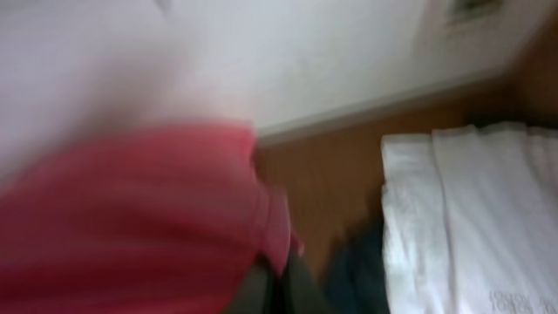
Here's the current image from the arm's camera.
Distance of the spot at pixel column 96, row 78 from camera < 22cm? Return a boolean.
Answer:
False
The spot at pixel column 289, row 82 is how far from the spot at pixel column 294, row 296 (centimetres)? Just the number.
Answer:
46.2
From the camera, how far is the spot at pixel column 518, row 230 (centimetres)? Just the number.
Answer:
42.1
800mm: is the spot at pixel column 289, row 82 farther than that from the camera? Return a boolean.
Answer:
False
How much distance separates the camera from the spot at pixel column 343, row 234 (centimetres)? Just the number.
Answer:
50.2
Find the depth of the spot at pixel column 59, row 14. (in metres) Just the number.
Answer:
0.313
